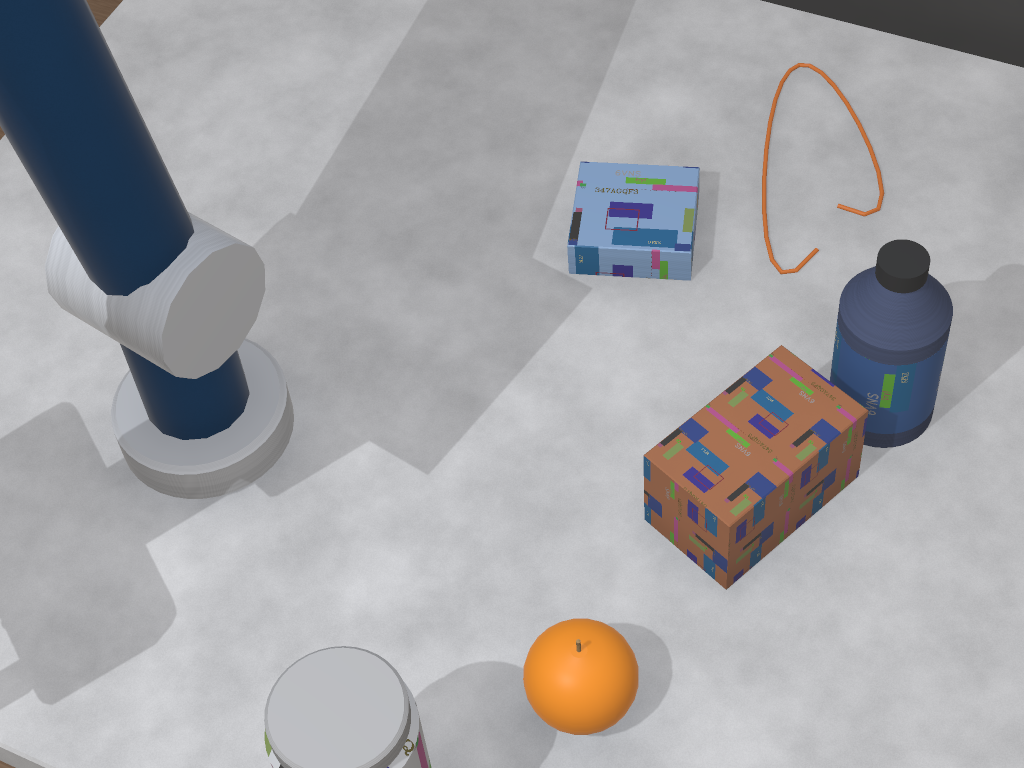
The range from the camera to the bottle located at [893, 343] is 40.9in.
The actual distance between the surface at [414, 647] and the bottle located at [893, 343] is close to 13.1in.
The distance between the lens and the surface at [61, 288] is 40.5in.
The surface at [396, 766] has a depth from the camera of 34.3in.
